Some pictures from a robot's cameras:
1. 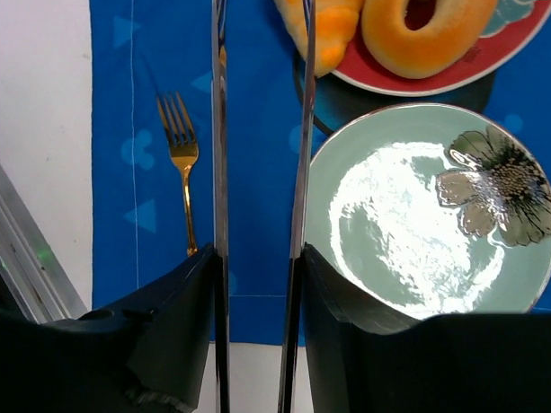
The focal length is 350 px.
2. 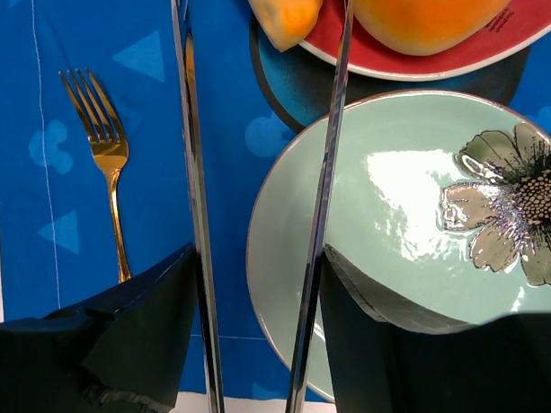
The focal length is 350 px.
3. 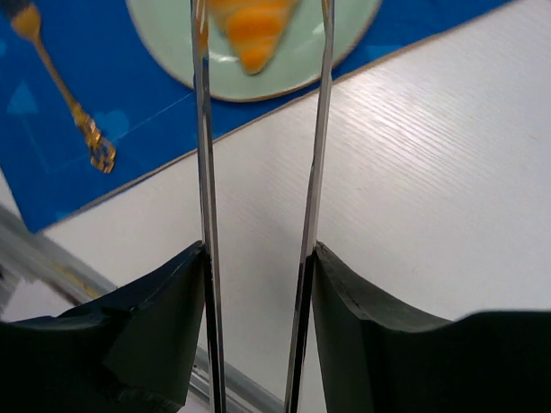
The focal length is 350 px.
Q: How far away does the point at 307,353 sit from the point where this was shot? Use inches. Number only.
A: 12.1
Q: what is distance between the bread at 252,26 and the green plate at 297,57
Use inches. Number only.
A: 1.6
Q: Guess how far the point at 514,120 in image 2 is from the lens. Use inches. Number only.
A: 7.5
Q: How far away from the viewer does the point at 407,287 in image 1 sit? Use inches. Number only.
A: 11.3
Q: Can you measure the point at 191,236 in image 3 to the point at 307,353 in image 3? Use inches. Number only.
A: 5.7
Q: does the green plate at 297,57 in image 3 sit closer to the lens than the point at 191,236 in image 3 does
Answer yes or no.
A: yes
